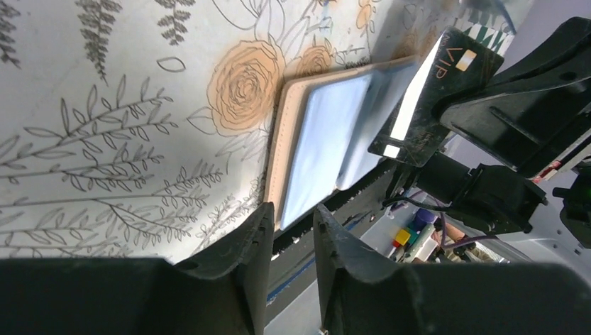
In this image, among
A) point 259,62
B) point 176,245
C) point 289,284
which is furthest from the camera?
point 289,284

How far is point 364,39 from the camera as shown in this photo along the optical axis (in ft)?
0.564

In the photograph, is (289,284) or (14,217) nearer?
(14,217)

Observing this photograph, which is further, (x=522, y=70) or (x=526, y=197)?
(x=526, y=197)

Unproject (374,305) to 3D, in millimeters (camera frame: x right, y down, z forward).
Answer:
(12, 21, 46)

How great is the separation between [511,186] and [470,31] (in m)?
0.199

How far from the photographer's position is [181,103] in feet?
0.345

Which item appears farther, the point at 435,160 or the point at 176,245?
the point at 435,160

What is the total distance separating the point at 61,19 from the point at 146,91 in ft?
0.090

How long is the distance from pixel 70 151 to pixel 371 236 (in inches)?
18.55

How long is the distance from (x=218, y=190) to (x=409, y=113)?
128 millimetres

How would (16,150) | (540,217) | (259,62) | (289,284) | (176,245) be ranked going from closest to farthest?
(16,150) → (259,62) → (176,245) → (289,284) → (540,217)

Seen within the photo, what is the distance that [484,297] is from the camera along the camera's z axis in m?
0.031

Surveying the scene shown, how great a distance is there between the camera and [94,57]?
78 millimetres

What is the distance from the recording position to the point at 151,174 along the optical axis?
11.1 cm

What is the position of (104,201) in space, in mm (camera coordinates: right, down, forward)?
(-64, 11, 102)

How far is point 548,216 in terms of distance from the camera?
1.211ft

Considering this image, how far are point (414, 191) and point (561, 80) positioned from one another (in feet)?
1.161

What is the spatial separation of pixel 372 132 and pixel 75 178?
0.635 feet

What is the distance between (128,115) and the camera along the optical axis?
0.093 metres

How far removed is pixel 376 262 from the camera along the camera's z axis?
7.5 cm

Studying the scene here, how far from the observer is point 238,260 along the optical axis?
0.078 m

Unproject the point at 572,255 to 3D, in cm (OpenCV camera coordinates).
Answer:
(32.8, 10.5, 35.6)
